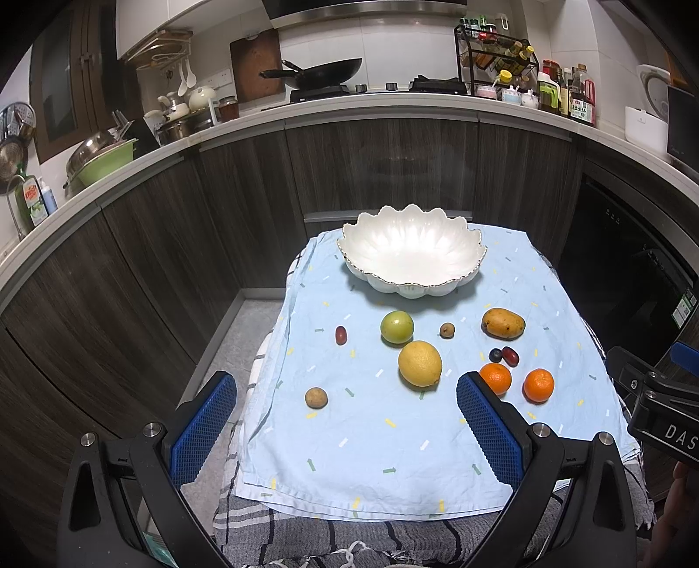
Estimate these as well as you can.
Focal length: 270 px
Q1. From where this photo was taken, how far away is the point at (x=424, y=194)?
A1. Depth: 0.79 m.

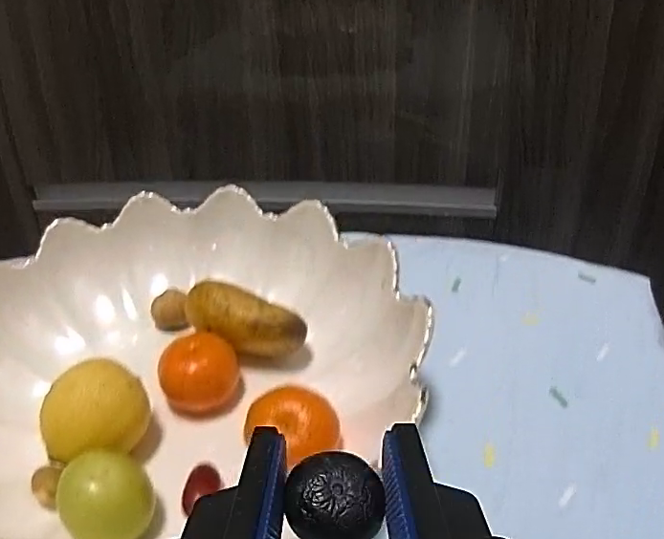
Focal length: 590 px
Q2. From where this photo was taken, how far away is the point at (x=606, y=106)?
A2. Depth: 0.56 m.

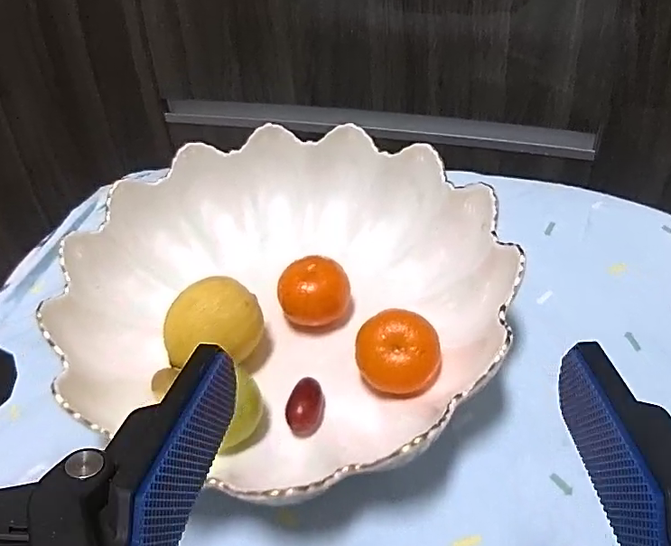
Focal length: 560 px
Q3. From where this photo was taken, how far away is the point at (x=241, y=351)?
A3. Depth: 0.31 m.

